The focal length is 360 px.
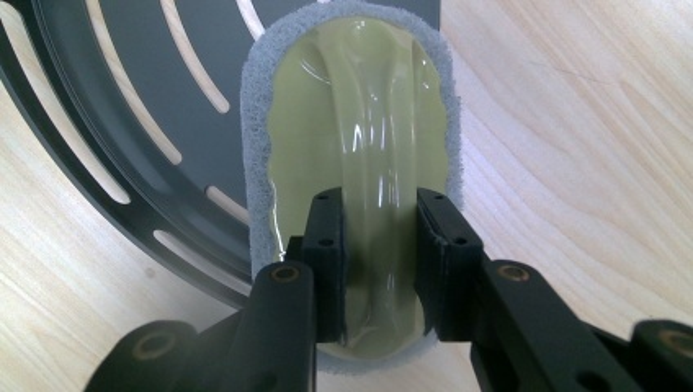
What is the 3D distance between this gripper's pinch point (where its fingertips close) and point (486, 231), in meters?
0.122

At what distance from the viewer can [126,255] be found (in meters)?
0.211

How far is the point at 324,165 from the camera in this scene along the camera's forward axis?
0.114 metres

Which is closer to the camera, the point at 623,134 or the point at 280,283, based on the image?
the point at 280,283

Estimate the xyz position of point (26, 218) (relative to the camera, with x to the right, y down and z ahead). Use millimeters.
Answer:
(-189, 13, 209)

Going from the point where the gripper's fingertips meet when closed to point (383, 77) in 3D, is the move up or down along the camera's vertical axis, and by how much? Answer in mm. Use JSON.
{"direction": "up", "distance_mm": 38}

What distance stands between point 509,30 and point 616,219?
12.6 cm

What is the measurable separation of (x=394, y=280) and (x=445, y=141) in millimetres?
77

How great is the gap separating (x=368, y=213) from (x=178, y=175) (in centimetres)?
15.2

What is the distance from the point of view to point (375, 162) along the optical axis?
3.69 inches

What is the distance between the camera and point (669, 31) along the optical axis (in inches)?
7.55

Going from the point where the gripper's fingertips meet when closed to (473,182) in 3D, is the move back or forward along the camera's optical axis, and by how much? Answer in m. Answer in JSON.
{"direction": "forward", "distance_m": 0.093}

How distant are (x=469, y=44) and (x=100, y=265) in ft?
0.821

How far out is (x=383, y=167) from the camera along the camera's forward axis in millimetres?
94

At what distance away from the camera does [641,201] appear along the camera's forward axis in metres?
0.204

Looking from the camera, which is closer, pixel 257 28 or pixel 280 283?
pixel 280 283

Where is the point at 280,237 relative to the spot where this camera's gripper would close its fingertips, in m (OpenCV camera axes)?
(-0.034, 0.009, 0.023)

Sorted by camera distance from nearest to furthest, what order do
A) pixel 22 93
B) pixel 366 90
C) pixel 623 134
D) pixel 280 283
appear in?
1. pixel 280 283
2. pixel 366 90
3. pixel 22 93
4. pixel 623 134

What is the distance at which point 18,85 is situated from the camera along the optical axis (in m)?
0.165

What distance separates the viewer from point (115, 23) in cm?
19.5

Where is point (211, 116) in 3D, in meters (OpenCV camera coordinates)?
(-0.076, -0.045, 0.201)

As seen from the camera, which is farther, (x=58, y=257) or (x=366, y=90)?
(x=58, y=257)

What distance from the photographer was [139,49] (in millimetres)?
197

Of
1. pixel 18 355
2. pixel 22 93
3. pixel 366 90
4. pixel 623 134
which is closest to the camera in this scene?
pixel 366 90

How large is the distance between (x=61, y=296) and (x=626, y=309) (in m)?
0.344

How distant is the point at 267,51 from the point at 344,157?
0.052 m

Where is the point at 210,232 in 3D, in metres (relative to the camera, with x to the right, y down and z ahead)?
(-0.080, 0.022, 0.208)
